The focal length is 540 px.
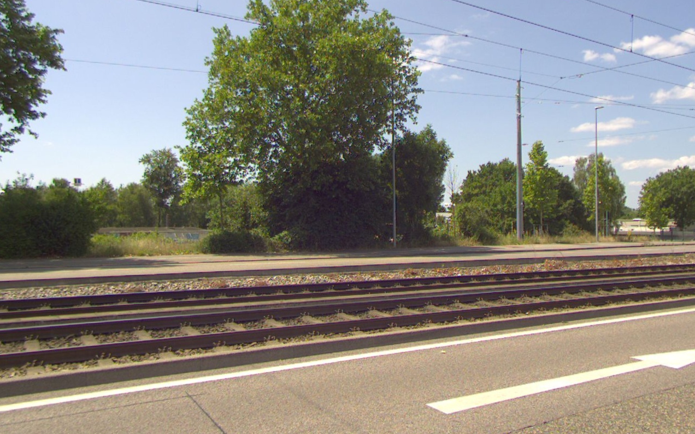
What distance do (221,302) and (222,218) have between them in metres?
25.5

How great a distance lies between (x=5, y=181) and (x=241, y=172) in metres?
12.9

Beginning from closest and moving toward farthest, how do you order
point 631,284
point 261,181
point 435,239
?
point 631,284
point 261,181
point 435,239

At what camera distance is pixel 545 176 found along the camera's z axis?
45628mm

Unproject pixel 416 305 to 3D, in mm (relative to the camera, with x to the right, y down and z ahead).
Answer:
(1251, 1554, 9859)

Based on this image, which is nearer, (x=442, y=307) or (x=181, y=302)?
(x=442, y=307)

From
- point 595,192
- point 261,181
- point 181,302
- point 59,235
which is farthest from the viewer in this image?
point 595,192

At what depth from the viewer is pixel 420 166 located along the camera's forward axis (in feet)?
114

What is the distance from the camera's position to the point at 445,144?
35.5 metres

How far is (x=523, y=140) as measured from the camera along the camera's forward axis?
42.5 meters

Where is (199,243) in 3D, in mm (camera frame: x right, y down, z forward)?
(-7228, 1217, 25929)

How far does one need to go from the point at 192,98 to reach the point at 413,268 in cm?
1708

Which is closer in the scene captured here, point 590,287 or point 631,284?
point 590,287

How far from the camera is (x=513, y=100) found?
43043 millimetres

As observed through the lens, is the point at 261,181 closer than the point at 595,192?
Yes

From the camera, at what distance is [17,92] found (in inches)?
868

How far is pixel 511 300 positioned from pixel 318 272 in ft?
18.8

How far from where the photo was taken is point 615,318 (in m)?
7.94

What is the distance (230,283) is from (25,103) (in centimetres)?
1624

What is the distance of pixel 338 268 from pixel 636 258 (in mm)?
13553

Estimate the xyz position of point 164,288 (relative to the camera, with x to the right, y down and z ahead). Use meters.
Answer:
(-3.70, 1.39, 10.74)

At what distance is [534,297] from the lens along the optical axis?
11209 millimetres

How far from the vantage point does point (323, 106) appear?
29.4m
